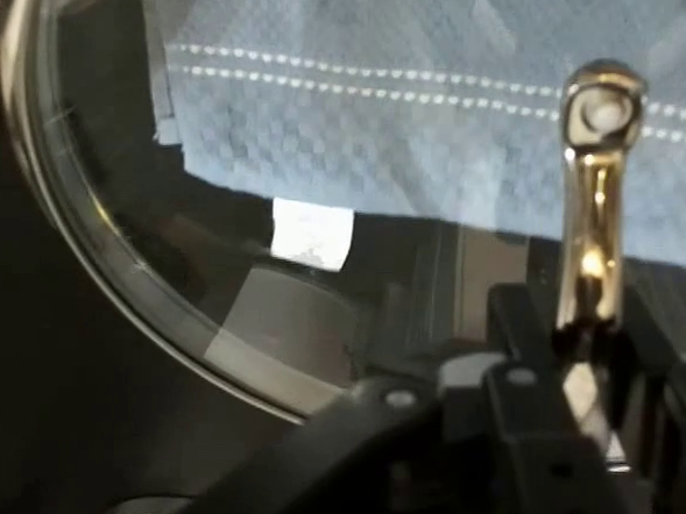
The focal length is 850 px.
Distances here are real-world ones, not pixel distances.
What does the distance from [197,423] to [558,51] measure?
11.68 inches

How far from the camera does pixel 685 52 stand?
0.29 metres

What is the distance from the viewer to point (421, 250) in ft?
1.21

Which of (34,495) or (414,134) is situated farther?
(34,495)

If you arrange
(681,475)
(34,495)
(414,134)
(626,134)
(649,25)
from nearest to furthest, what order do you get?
(681,475)
(626,134)
(649,25)
(414,134)
(34,495)

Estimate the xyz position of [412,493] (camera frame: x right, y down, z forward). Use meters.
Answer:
(0.010, 0.033, 0.119)

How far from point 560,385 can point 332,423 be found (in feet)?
0.11

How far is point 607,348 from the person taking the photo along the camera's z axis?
0.15 meters

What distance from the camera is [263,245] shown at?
0.39 metres

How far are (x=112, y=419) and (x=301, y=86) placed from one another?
10.27 inches

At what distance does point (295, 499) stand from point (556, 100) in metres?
0.24

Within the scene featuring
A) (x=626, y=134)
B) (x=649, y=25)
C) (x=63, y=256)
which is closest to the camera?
(x=626, y=134)

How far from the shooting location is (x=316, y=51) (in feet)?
1.05

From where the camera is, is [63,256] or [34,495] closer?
[63,256]

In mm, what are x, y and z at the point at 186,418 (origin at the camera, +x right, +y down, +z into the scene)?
(-86, 91, 487)

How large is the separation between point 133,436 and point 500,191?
0.28 metres

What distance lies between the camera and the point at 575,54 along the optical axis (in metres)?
0.30

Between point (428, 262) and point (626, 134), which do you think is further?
point (428, 262)

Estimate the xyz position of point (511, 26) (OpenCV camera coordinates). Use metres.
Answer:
(0.060, -0.082, 0.300)

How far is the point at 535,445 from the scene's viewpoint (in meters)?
0.10

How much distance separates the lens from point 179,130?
35.7 cm

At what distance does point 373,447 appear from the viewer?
0.11 meters
